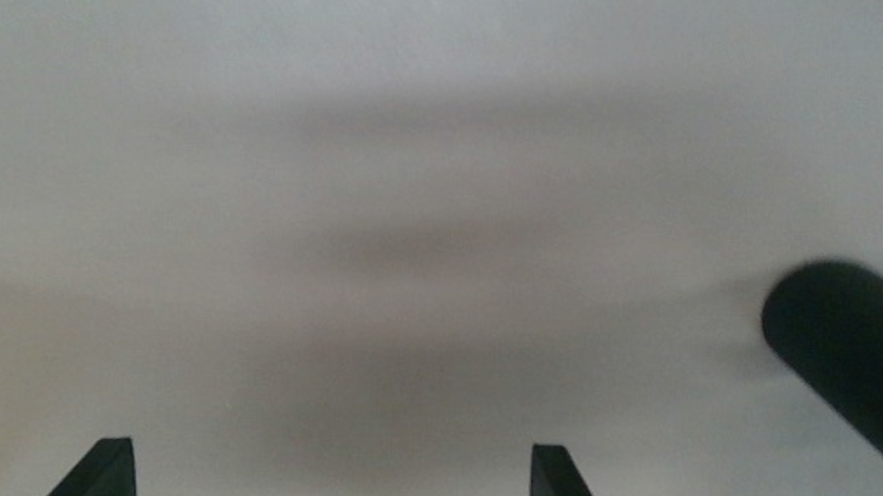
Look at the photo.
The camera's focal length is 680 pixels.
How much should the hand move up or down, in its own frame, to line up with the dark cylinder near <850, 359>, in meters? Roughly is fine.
Down 0.07 meters.
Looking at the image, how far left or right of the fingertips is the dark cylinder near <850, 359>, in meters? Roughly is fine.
Right 0.32 meters.
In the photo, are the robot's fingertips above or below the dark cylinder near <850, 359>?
Below.
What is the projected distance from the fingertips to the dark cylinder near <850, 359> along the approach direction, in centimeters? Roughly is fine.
26 centimeters.
